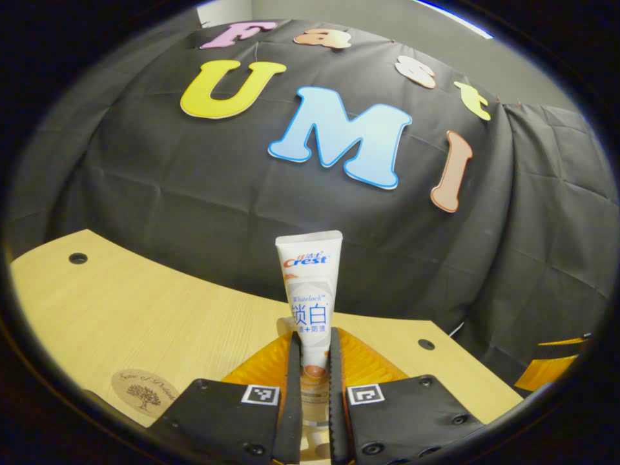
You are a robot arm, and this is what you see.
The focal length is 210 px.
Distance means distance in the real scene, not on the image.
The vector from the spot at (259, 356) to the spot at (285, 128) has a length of 68 cm.
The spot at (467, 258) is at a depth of 70 cm.
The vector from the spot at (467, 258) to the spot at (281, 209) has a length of 80 cm.
